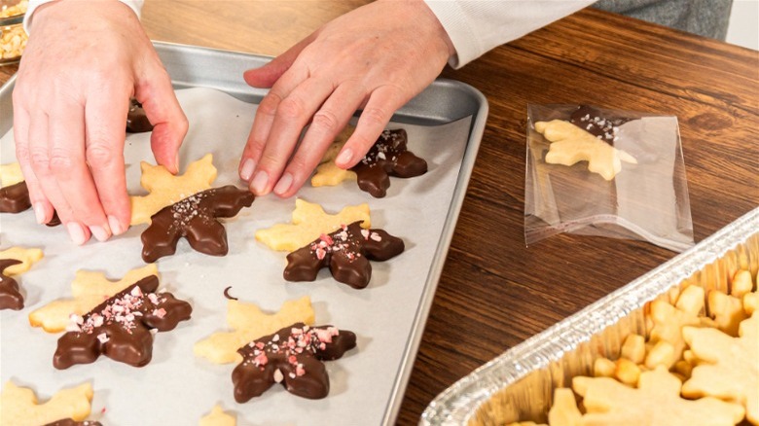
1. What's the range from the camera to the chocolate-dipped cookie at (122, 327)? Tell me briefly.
The chocolate-dipped cookie at (122, 327) is at a depth of 64.3 cm.
